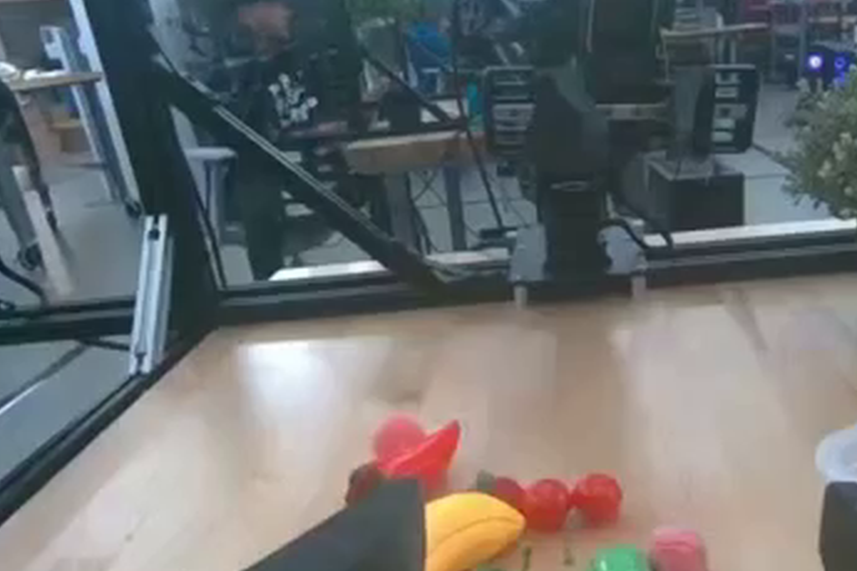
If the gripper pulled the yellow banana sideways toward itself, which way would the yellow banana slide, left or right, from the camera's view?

right

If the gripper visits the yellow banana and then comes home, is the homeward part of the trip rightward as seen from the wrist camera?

yes

